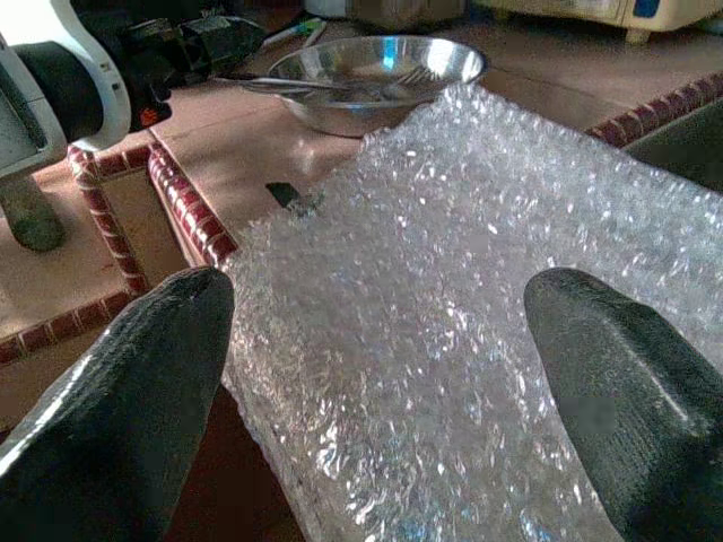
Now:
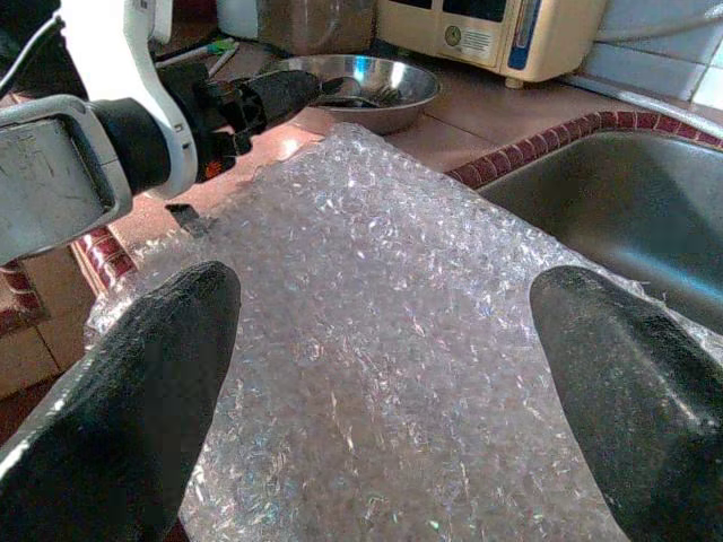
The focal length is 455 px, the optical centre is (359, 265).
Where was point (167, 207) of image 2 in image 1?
[267, 186]
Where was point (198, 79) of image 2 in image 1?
moved
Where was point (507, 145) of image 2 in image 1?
[637, 105]
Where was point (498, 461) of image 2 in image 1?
hidden
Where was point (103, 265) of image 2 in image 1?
[207, 247]
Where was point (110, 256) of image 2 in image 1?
[213, 238]
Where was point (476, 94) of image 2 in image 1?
[591, 52]
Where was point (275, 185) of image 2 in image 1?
[386, 155]
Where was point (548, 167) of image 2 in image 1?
[687, 130]
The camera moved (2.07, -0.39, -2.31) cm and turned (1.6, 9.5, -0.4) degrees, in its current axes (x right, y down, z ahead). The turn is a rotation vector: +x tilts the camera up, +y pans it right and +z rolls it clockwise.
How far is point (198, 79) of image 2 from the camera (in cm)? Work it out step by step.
Match in image 1: it moved, so can't triangulate
Depth by eye ≈ 23.6 cm
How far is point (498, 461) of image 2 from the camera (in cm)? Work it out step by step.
Match in image 1: hidden, so can't triangulate
Depth by eye ≈ 13.2 cm
